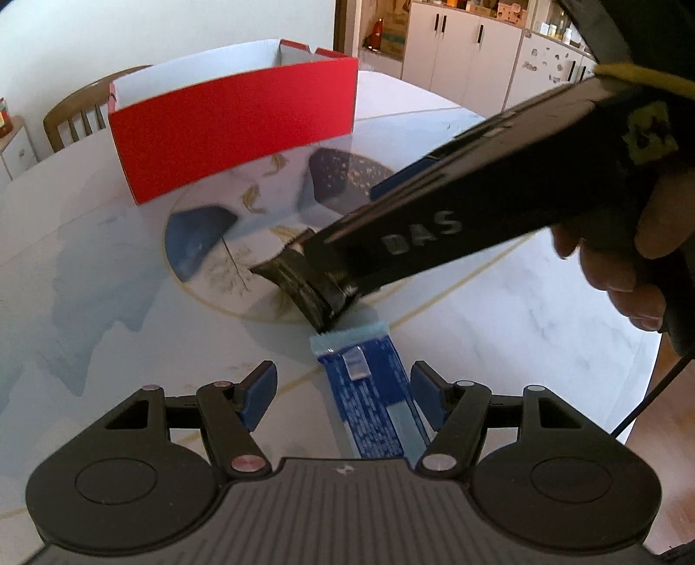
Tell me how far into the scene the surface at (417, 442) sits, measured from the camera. Around 15.4 centimetres
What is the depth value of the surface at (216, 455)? Around 6.1 centimetres
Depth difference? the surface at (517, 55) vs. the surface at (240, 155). Around 109.7 centimetres
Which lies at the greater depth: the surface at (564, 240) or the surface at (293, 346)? The surface at (293, 346)
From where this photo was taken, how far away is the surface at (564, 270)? Around 26.5 centimetres
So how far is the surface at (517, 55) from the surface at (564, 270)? Around 205.6 centimetres
